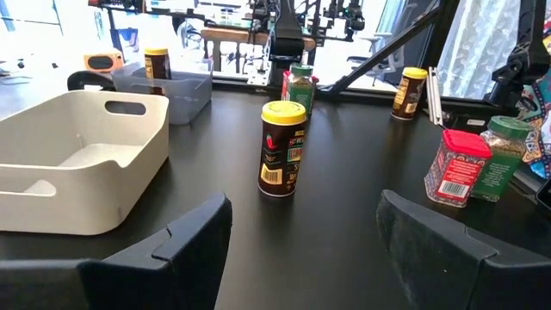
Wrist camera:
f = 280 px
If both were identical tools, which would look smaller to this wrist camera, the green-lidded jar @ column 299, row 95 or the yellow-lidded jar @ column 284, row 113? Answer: the green-lidded jar
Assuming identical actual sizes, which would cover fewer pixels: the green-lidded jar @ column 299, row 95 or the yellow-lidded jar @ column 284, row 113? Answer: the green-lidded jar
